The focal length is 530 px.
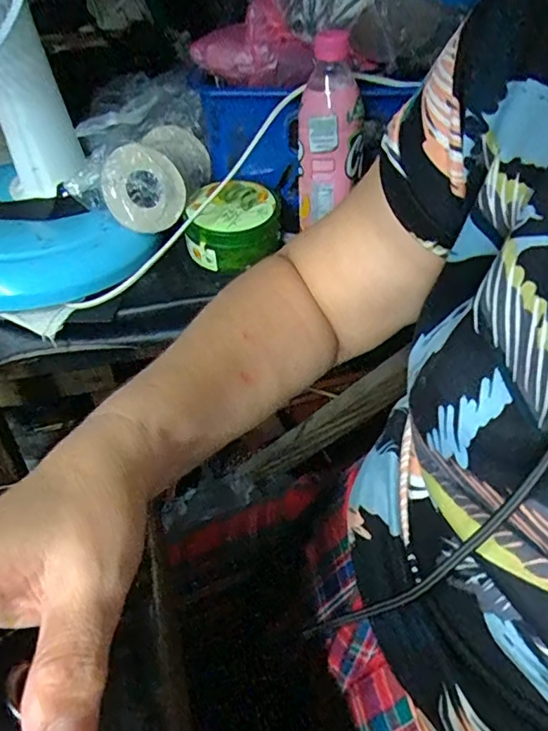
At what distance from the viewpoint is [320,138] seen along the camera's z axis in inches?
19.32

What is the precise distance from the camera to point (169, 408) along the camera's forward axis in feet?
0.772

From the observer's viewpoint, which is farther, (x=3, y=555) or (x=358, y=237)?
(x=358, y=237)

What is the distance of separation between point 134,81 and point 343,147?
34.2 cm

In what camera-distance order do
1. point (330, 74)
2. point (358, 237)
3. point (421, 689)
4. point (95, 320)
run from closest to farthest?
point (421, 689), point (358, 237), point (330, 74), point (95, 320)

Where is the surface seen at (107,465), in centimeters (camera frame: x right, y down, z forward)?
(-6.1, 3.6, 19.5)

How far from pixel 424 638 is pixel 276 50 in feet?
1.790

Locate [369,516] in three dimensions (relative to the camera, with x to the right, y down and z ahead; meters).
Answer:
(0.054, 0.084, 0.298)

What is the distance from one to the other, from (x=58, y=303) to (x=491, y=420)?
0.438 metres

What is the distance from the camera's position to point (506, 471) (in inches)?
8.28

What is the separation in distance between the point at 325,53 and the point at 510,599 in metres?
0.440

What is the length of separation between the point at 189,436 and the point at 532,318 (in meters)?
0.155

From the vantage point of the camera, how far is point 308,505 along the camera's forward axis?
0.458 m

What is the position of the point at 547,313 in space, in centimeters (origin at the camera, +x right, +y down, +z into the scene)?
(10.5, -2.0, 20.5)

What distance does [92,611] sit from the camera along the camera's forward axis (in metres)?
0.157

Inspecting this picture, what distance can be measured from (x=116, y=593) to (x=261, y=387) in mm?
155

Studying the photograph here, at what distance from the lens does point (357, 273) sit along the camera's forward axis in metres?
0.303

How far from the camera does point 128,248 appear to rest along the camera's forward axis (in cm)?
55.2

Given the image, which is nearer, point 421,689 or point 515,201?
point 515,201

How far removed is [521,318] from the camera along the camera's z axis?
21.1cm

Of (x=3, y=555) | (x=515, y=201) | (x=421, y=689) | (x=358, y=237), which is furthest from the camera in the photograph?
(x=358, y=237)

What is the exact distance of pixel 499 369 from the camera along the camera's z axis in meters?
0.219

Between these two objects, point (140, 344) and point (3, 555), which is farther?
point (140, 344)
